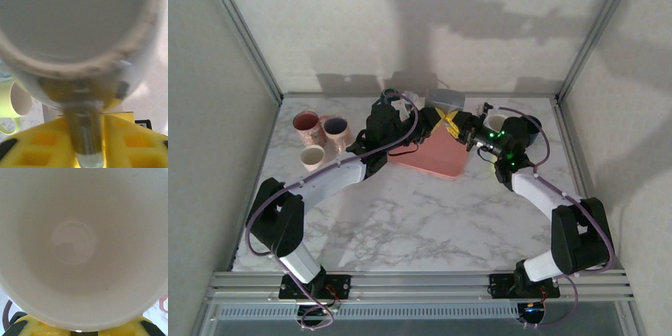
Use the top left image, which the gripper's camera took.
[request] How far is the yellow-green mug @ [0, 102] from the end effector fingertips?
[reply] Around 28.3 cm, I'd say.
